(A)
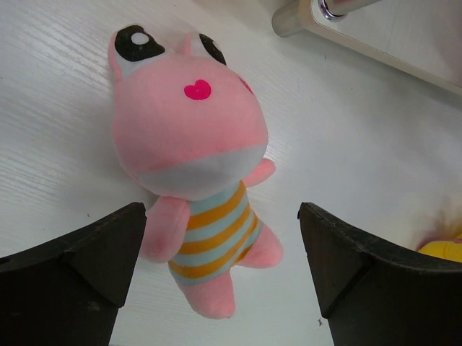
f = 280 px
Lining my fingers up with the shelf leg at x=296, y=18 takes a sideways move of 6cm to the right.
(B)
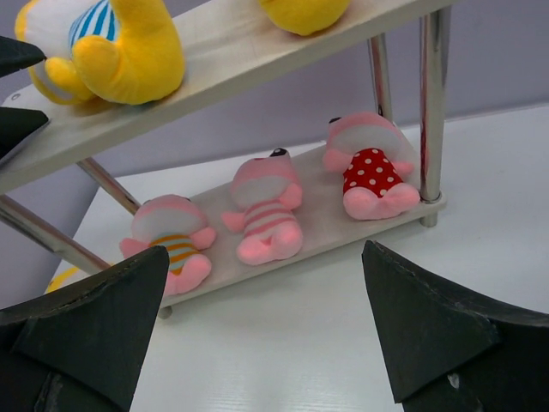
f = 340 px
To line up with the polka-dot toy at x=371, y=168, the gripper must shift right.
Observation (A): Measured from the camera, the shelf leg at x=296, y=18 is 22cm away.
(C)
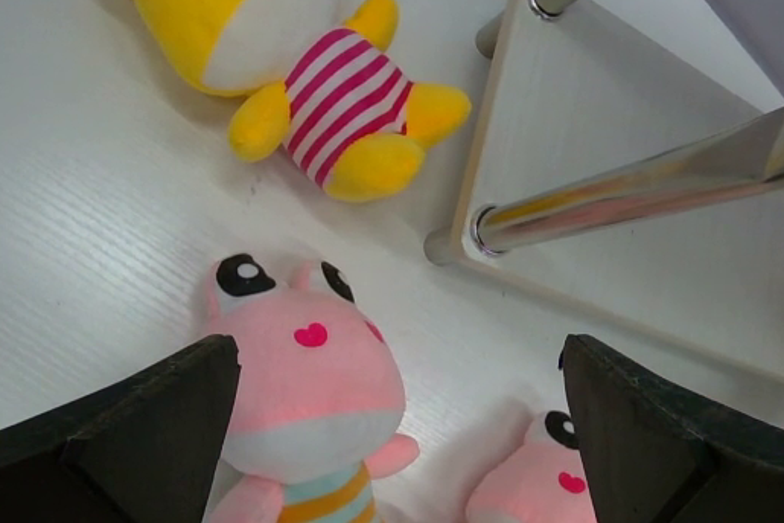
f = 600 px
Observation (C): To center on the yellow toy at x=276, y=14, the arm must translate left.
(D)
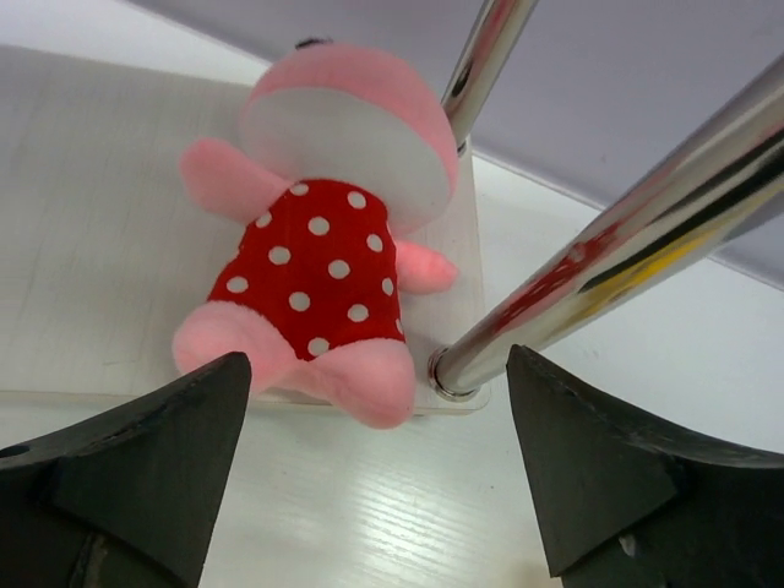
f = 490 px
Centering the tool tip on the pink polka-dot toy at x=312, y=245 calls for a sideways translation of 3cm to the left.
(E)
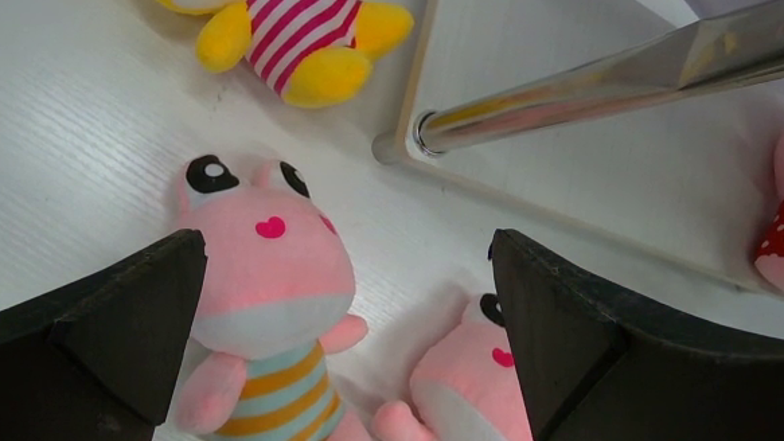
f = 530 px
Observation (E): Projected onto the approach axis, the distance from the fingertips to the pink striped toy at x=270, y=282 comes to 4cm.
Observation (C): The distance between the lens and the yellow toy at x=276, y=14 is 29cm.
